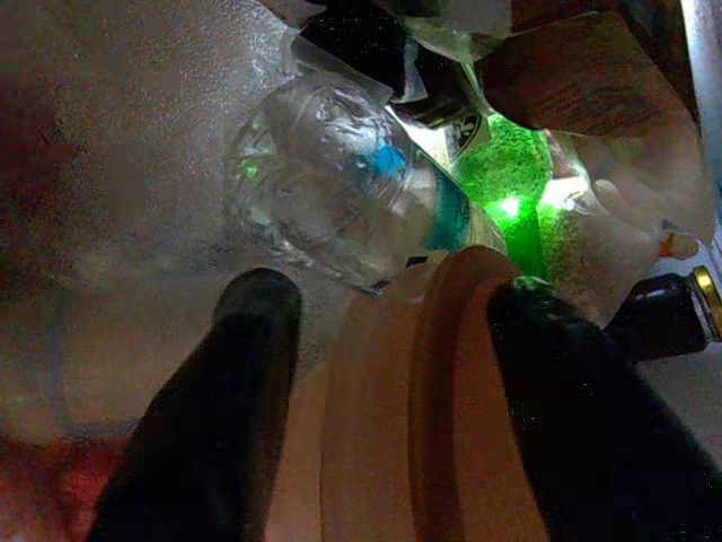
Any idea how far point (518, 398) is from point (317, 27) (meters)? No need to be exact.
about 0.18m
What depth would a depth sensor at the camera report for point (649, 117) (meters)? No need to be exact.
about 0.21m
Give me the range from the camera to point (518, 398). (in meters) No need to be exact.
about 0.08m
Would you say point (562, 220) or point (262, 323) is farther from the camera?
point (562, 220)
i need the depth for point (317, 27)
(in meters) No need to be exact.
about 0.20m
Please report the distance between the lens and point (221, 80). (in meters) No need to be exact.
about 0.25m
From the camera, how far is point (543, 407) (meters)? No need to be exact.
about 0.07m
